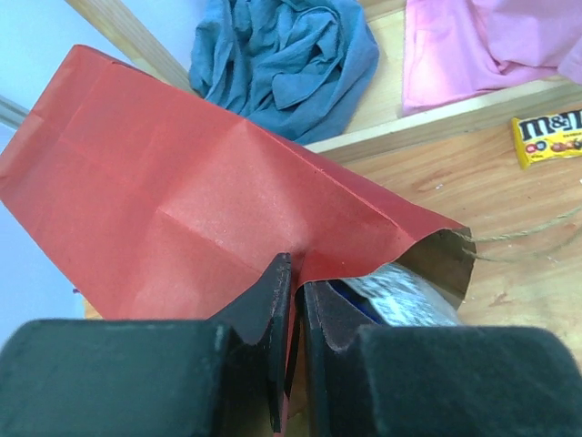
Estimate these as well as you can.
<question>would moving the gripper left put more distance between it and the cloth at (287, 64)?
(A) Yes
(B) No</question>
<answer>(B)</answer>
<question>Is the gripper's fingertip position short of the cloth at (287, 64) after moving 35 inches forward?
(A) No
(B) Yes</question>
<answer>(A)</answer>
